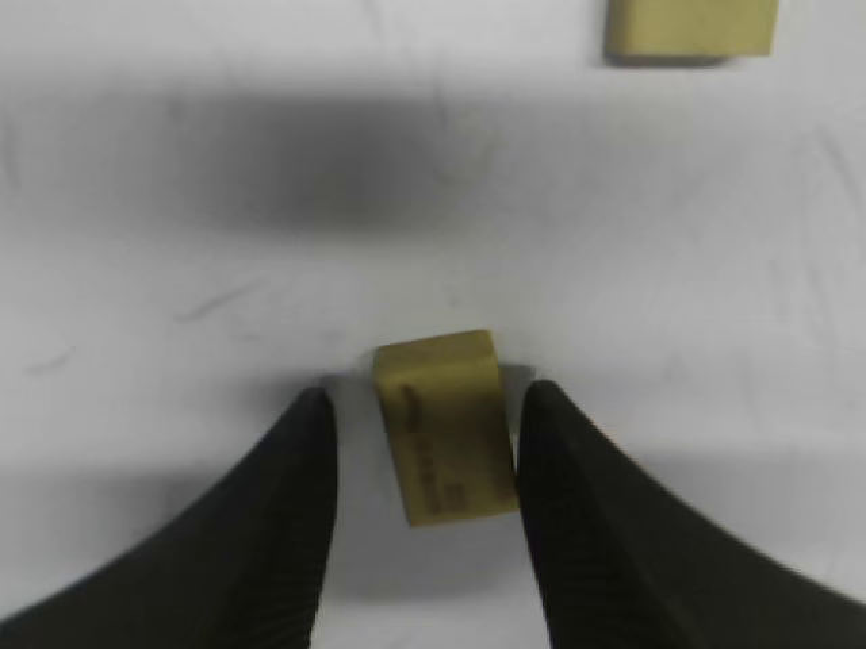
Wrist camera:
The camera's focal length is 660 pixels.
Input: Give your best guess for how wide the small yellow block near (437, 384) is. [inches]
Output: 0.8
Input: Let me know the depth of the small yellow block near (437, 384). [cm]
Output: 10.9
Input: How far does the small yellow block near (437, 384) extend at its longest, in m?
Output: 0.033
